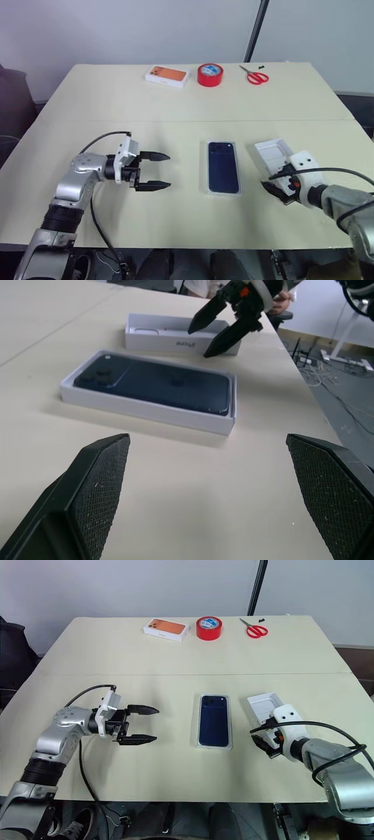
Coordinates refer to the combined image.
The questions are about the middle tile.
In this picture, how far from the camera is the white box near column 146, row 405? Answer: 21.3 centimeters
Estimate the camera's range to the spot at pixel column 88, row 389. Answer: 21.6 centimeters
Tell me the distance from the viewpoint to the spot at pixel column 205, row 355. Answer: 33.3 centimeters
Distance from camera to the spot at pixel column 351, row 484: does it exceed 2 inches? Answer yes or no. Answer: Yes
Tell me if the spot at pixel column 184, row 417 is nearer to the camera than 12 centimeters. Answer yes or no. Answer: No
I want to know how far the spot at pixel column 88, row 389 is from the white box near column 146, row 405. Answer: 5.7 centimeters
